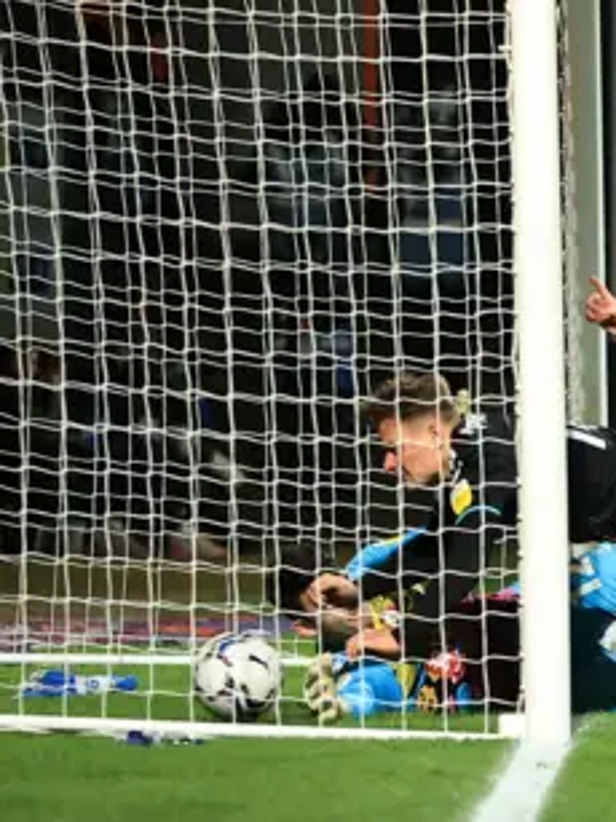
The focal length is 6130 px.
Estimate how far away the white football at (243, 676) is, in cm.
1553.1
